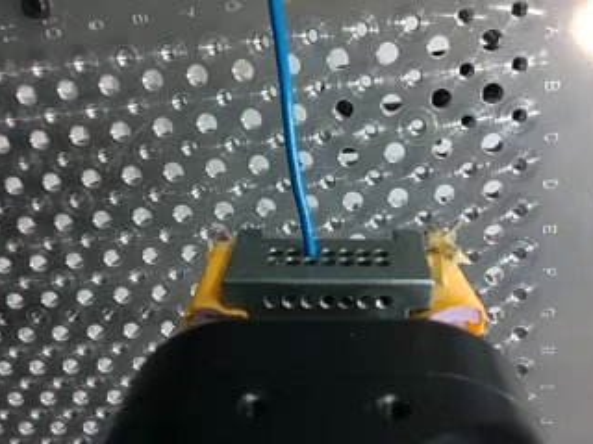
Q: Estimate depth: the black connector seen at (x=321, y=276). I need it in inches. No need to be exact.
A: 4 inches
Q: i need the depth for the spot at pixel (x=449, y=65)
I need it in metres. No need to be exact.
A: 0.24 metres
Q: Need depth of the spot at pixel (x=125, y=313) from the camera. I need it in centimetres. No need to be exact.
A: 29 centimetres
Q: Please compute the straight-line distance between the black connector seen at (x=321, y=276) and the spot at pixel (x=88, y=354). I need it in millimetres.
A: 230 millimetres
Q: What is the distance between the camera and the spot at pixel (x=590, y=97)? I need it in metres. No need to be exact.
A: 0.23 metres
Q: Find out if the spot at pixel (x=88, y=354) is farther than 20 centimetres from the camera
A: yes
